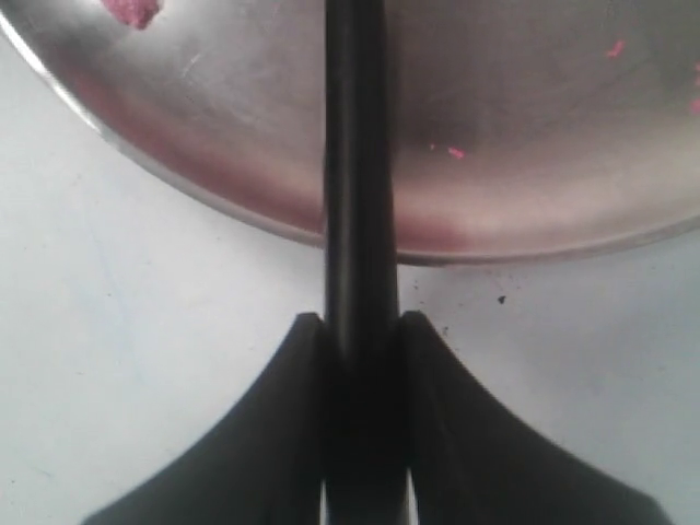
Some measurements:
### I'd like the distance from the camera to the spot at pixel (163, 291). Round it.
The camera is 0.17 m from the spot at pixel (163, 291).

### How far is the spot at pixel (358, 115) from me, looking through this camera? Round it.
Somewhere near 0.12 m.

### what is distance of the spot at pixel (488, 138) to the camera
Round it.
I'd estimate 0.13 m.

### Please report the distance between the lens and the spot at pixel (608, 459). Round it.
Looks like 0.16 m.

### What's the range from the camera to the spot at pixel (68, 240)? Round it.
Maybe 0.17 m.

